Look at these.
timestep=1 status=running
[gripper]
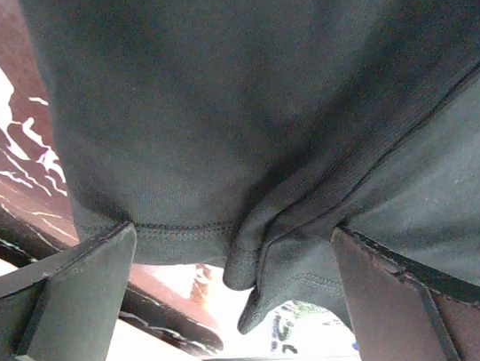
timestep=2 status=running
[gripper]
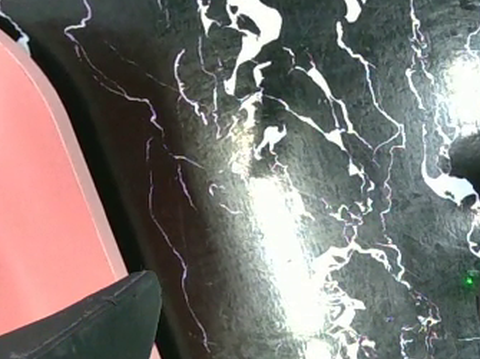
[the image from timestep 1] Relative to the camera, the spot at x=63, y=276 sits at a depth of nine centimetres.
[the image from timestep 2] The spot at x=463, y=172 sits twenty-nine centimetres from the camera.
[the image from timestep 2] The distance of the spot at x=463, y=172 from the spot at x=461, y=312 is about eight centimetres.
